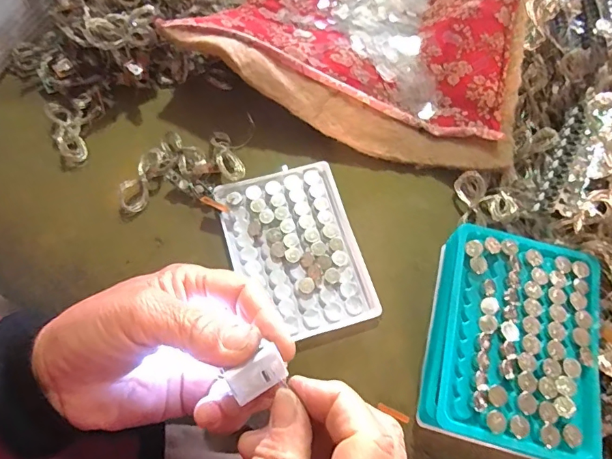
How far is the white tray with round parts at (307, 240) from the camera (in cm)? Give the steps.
Endpoints: (264, 175), (322, 334)
Actual size ≈ 12.7 cm
Size in pixels = √((322 − 264)² + (334 − 175)²) = 169 px
Focal length ≈ 450 px
Distance from the camera = focal length × actual size / size in pixels = 450 × 12.7 / 169 = 33.8 cm
